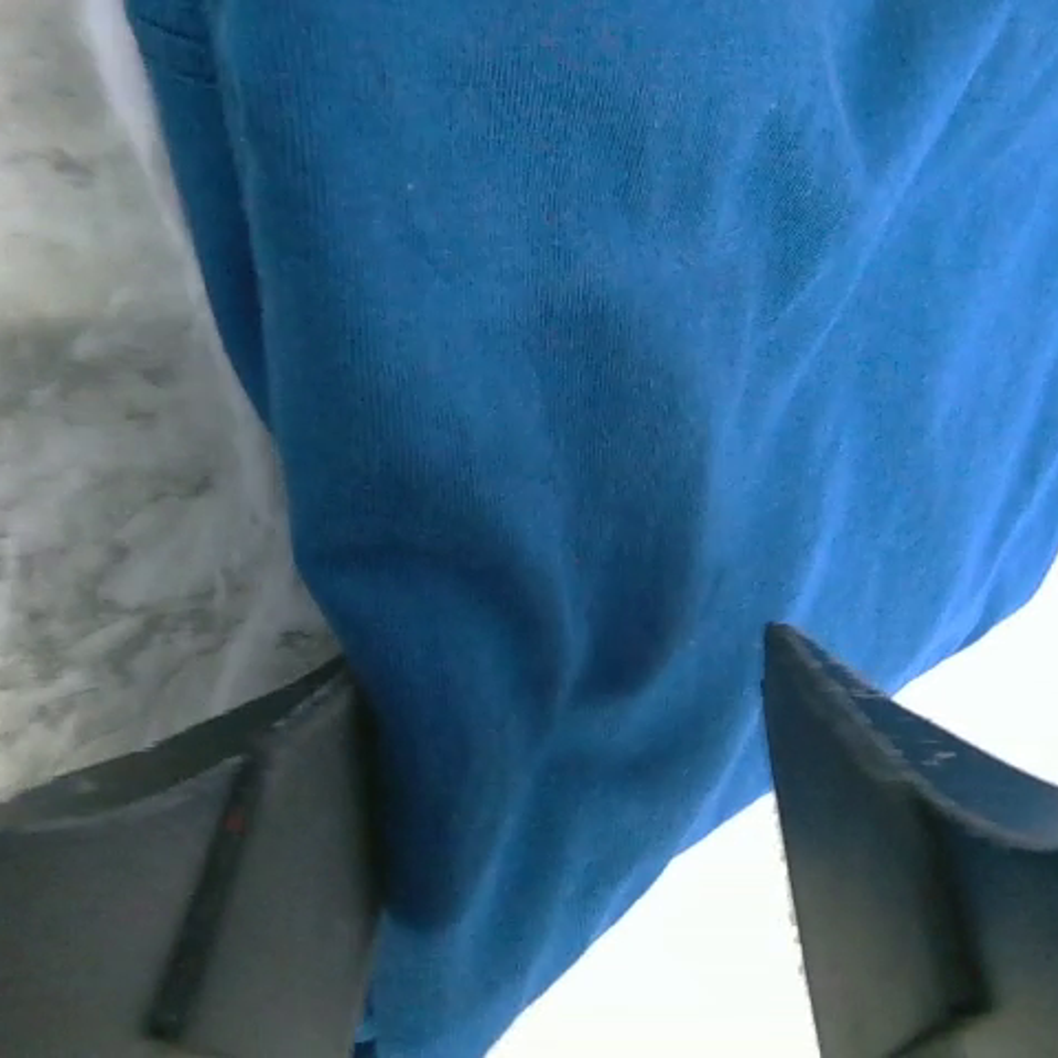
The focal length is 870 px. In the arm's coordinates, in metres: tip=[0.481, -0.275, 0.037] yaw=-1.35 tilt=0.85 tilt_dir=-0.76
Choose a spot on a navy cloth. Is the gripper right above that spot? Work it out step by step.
Navy cloth: pixel (660, 329)
Spot straight below the gripper: (590, 637)
Error right in the image ≈ 0.007 m
Error up in the image ≈ 0.054 m
Image right, in the arm's axes = (cos(yaw), sin(yaw)) = (cos(-1.35), sin(-1.35)) = (0.219, -0.976)
Image up, in the arm's axes = (-sin(yaw), cos(yaw)) = (0.976, 0.219)
Move = error right × image right + error up × image up = 0.007 × (0.219, -0.976) + 0.054 × (0.976, 0.219) = (0.054, 0.005) m
Goal = tip + move = (0.481, -0.275) + (0.054, 0.005) = (0.535, -0.270) m
Distance to move = √(0.054² + 0.005²) = 0.054 m
Lined up (within 0.02 m)? 0.054 ≥ 0.02, so no
